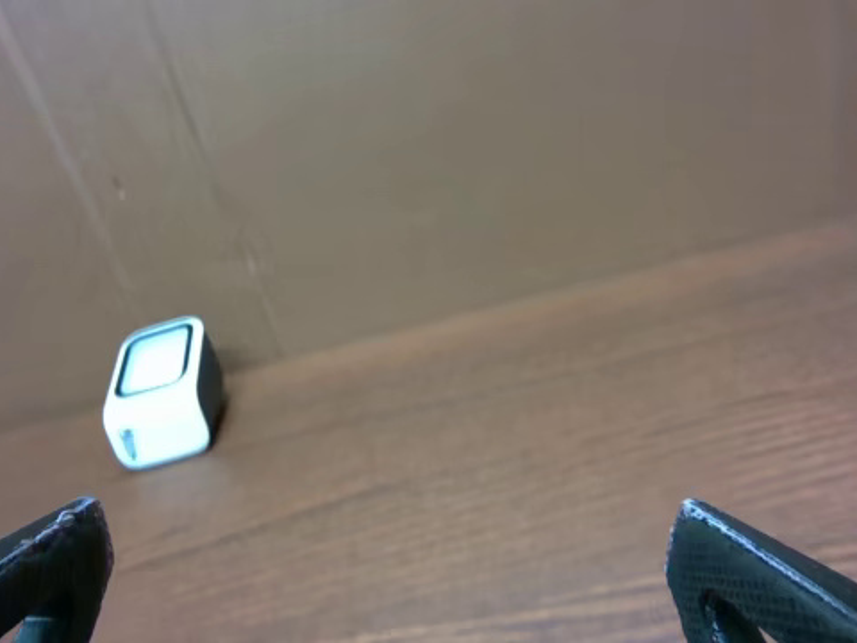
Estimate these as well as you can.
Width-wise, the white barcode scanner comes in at 0.110 metres.
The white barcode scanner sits 0.521 metres from the camera.
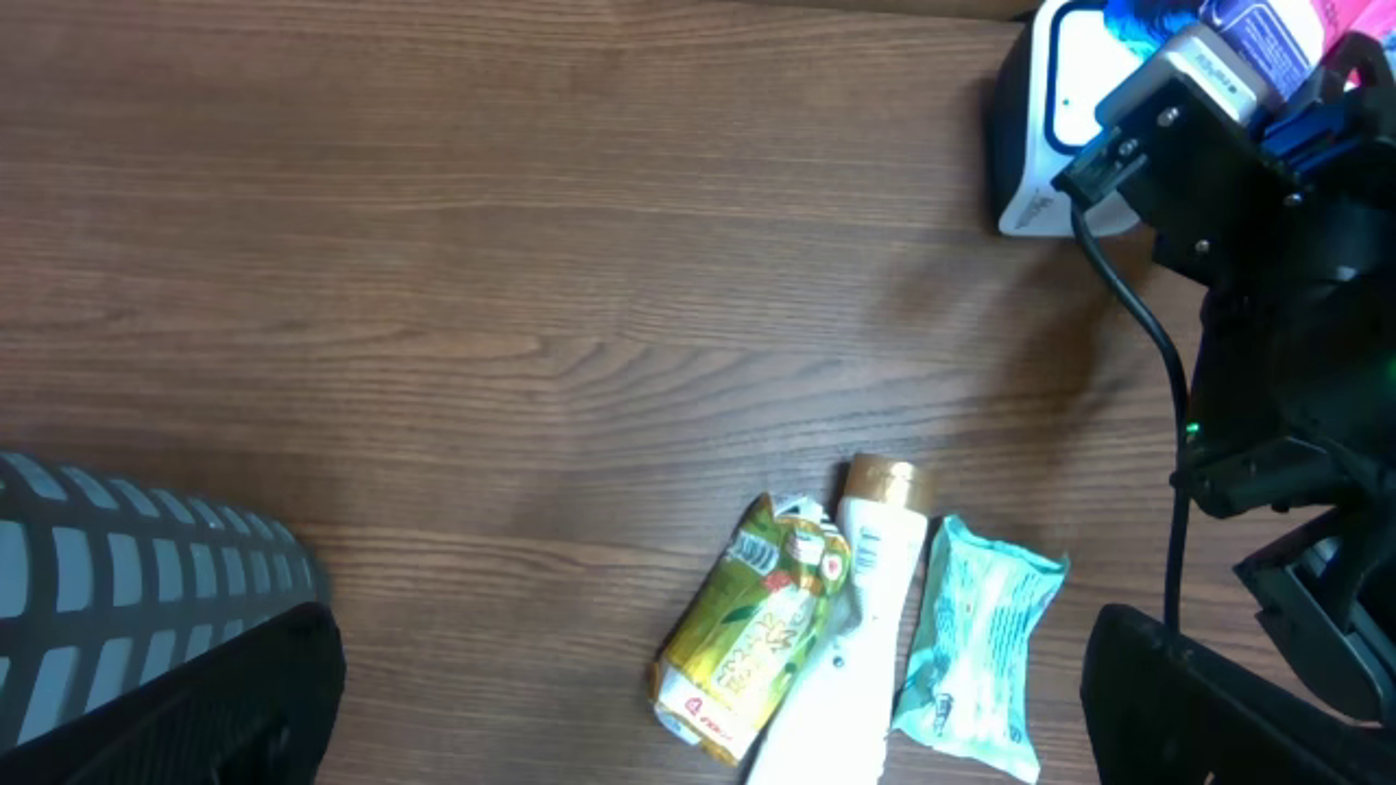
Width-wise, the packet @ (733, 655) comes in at 0.065 metres.
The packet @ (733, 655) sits 0.360 metres from the camera.
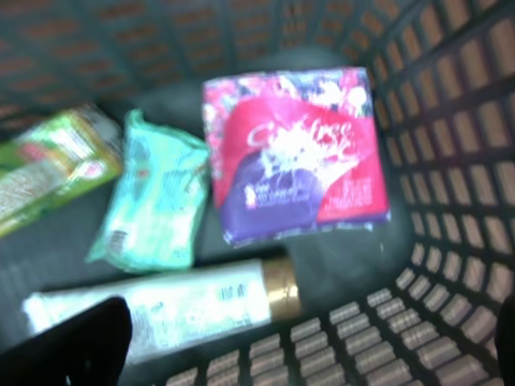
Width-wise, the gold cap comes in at 0.023 metres.
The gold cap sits 0.278 metres from the camera.
